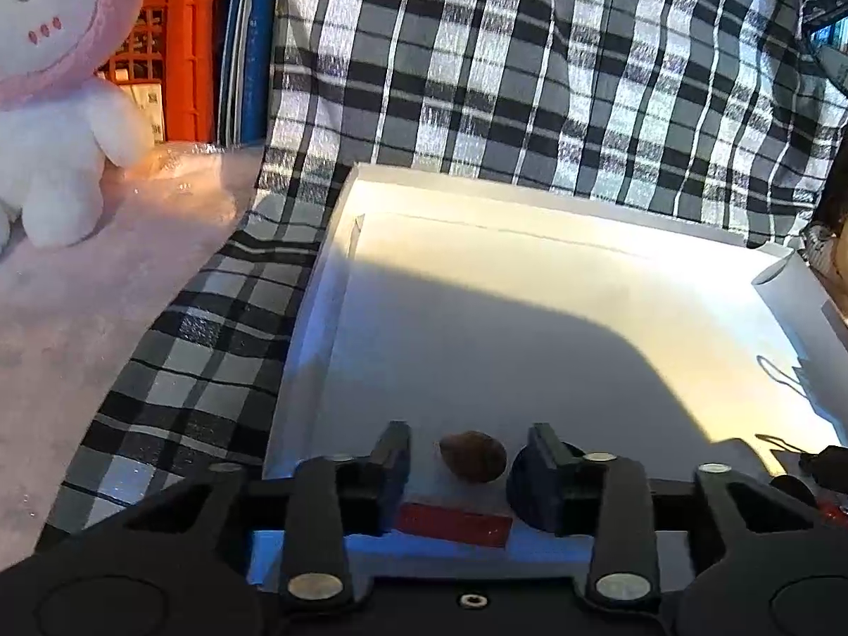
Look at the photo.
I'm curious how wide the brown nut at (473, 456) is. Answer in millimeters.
22 millimeters
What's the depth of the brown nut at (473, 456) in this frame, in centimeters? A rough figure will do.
18 centimeters
